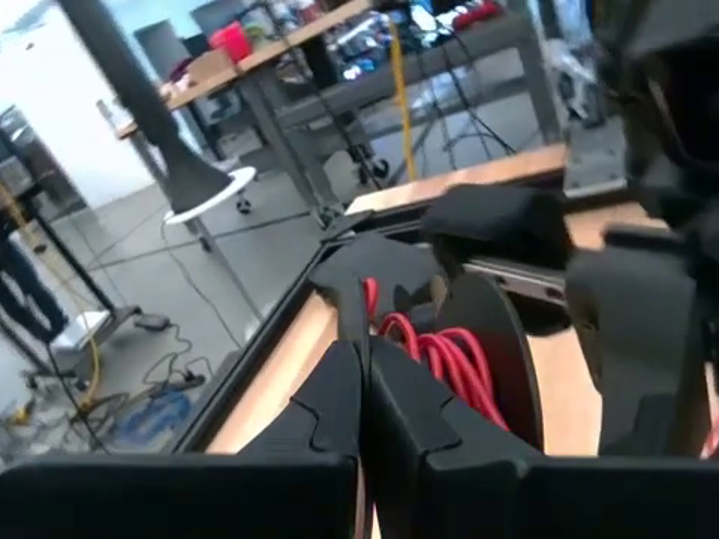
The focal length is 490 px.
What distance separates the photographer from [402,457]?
0.228 feet

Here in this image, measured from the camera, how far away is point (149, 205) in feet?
16.564

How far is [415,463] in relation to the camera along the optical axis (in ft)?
0.211

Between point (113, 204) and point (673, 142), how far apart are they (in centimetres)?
611.9

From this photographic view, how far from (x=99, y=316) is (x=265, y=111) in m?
1.464

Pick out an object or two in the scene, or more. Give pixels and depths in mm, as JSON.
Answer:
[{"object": "black spool", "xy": [508, 352], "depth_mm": 115}]

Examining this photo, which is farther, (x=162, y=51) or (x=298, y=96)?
(x=162, y=51)

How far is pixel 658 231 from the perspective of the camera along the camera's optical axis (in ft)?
0.434

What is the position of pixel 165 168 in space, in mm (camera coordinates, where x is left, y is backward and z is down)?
(721, -1743, -375)

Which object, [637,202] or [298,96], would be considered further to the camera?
[298,96]

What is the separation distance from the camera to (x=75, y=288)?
2.909 metres

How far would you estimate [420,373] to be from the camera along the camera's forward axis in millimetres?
83

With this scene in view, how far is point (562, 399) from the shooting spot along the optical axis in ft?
1.039

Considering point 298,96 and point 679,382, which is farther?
point 298,96

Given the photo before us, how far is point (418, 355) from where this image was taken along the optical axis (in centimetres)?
11.2

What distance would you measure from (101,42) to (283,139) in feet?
3.573

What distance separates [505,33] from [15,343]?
8.822 feet

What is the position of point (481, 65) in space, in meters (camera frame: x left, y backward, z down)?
(-0.483, -1.994, -0.819)
